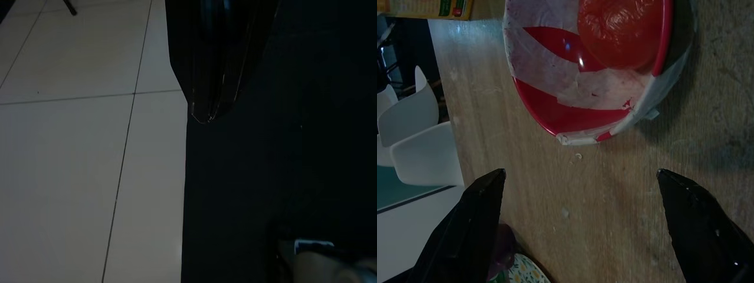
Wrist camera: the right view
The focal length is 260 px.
distance camera to the red-and-white bowl at pixel (580, 87): 188 mm.
nearer the camera, the spot at (706, 200) or the spot at (675, 109): The spot at (706, 200).
the spot at (495, 41) z distance from camera: 292 mm.
distant one of the spot at (458, 230), the spot at (573, 55): The spot at (573, 55).
direct distance the red-and-white bowl at pixel (580, 87)–the spot at (573, 55): 24 mm.
the spot at (535, 11) z distance from camera: 170 mm.
